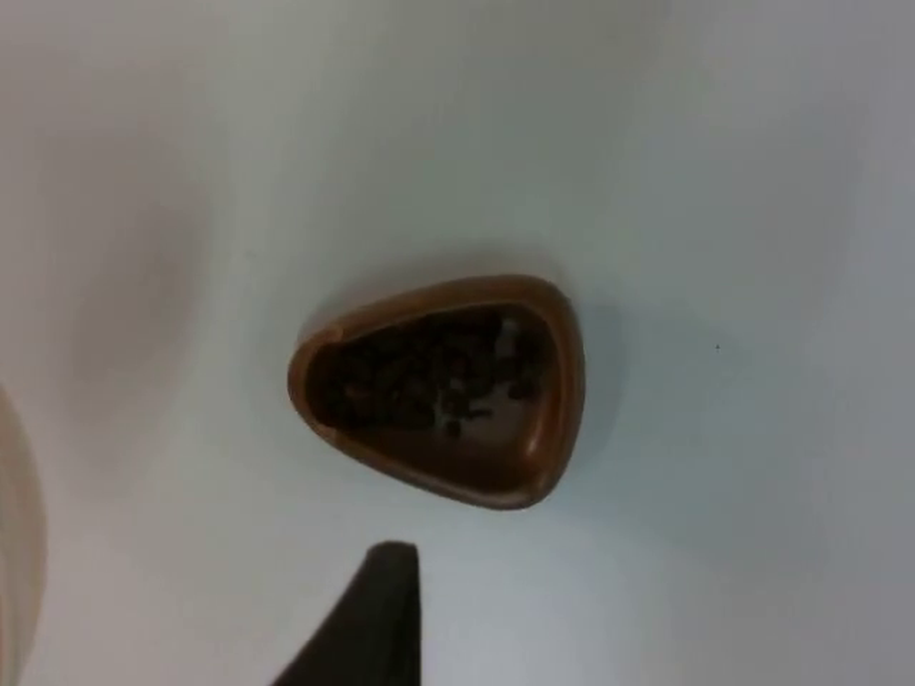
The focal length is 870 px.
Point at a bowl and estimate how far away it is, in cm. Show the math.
Location: (506, 463)
Endpoints: (289, 393), (584, 393)
Apparent size = 584 - 289 = 295 px
True size ≈ 9.6 cm
Distance = focal length × true size / apparent size = 870 × 9.6 / 295 = 28.3 cm
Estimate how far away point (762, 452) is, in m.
0.298
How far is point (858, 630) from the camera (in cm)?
30.3
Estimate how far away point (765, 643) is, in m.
0.305
